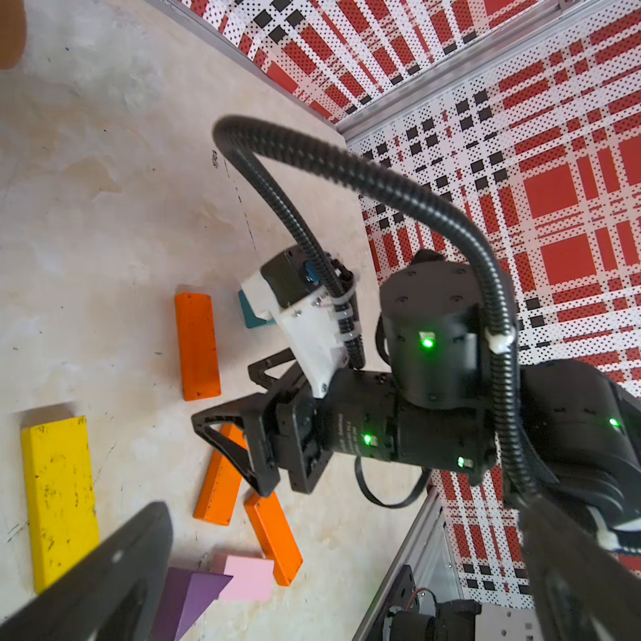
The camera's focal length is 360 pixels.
gripper tip distance to the orange block at pixel column 195, row 323 - 0.26 meters
the yellow block at pixel column 56, row 452 distance (gripper tips) - 0.21 meters
